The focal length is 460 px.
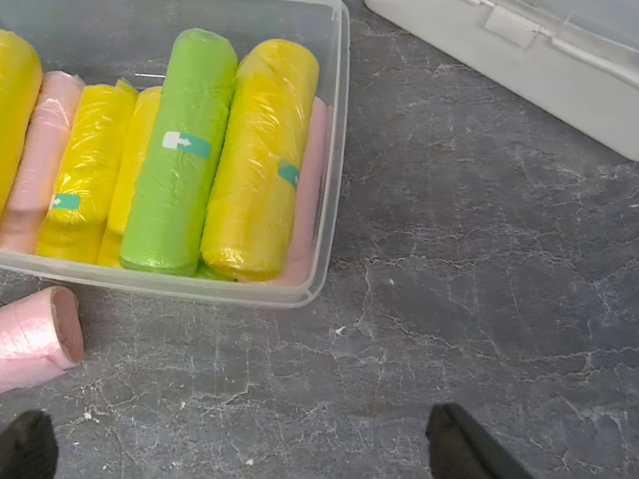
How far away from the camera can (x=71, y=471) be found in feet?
0.93

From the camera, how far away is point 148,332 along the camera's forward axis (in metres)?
0.31

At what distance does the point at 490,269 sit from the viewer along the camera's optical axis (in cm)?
34.3

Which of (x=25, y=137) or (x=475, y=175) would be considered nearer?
(x=25, y=137)

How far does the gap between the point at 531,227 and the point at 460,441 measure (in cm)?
28.8

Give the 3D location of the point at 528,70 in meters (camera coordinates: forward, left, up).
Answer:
(0.356, -0.148, 0.118)

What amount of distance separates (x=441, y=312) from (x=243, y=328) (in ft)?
0.44

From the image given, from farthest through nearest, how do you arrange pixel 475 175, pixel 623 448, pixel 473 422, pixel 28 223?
pixel 475 175 > pixel 623 448 > pixel 28 223 > pixel 473 422

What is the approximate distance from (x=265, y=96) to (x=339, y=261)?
12.7cm

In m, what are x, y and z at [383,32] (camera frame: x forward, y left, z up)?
(0.403, -0.053, 0.172)

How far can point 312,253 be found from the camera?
0.25 m

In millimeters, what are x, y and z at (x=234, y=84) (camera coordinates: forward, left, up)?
(278, 56, 93)

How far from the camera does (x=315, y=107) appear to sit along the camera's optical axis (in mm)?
288

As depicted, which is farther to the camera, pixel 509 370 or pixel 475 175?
pixel 475 175

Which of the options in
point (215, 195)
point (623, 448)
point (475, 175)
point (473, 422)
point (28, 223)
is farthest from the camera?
point (475, 175)

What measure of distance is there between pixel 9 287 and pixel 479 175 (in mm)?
365

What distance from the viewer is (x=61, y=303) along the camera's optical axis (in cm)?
28.5

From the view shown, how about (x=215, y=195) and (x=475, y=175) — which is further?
(x=475, y=175)

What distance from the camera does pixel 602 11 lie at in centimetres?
29.8

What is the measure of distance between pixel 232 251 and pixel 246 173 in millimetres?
42

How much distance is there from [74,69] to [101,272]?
0.24m

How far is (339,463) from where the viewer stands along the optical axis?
0.985 feet

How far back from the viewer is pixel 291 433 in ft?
0.99
